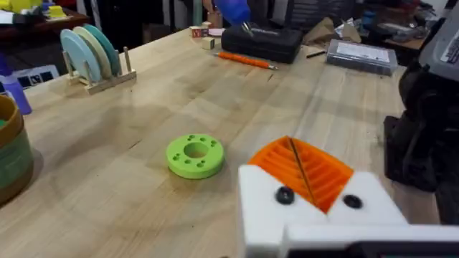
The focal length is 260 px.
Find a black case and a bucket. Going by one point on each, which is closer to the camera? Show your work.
Black case: pixel (275, 44), depth ≈ 76.5 cm
Bucket: pixel (16, 158), depth ≈ 31.8 cm
Compare the depths: 31.8 < 76.5
Closer: bucket
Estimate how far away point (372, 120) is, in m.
0.553
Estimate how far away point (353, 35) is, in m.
1.054
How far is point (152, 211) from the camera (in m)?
0.331
